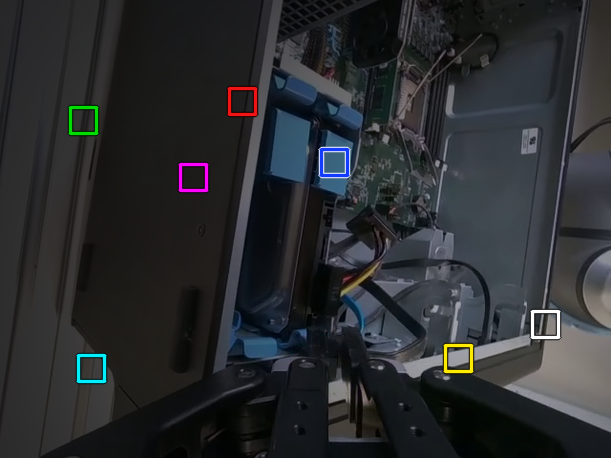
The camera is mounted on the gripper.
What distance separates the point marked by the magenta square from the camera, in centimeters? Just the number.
14.4
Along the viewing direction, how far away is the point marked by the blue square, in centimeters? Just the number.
17.4
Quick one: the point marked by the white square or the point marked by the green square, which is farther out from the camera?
point marked by the white square
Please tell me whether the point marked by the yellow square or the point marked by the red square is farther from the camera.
point marked by the yellow square
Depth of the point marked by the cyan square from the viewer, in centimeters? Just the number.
26.1
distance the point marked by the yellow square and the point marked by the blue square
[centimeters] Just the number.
17.2
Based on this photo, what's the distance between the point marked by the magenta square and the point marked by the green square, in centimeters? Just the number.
15.5
